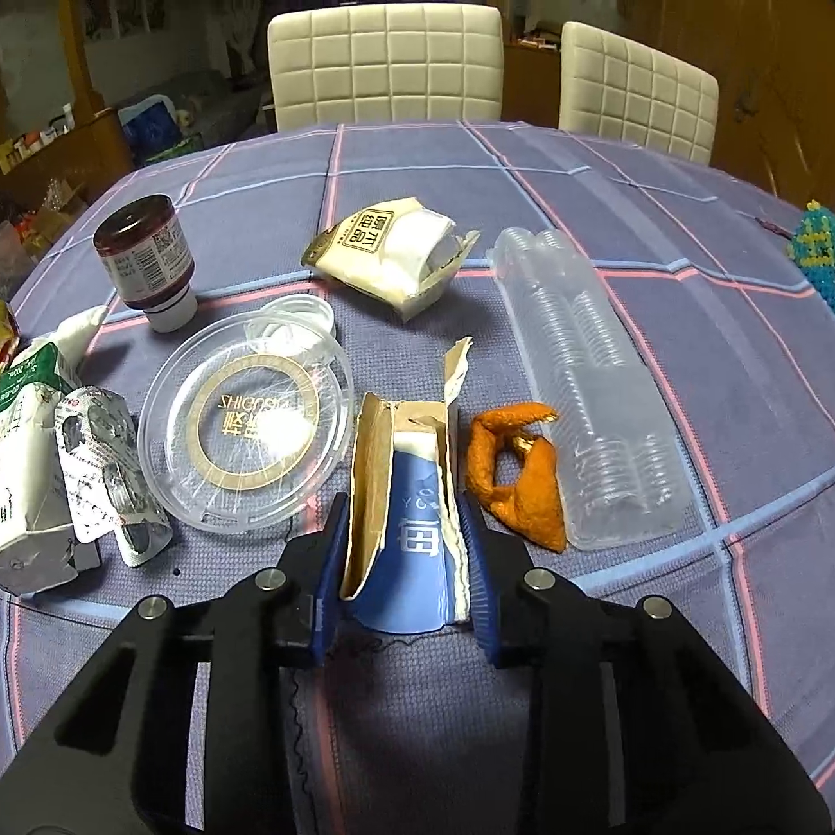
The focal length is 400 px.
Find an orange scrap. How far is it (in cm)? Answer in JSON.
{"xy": [528, 509], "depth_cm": 11.5}
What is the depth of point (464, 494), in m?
0.116
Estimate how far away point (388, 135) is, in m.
0.366
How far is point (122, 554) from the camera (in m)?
0.113
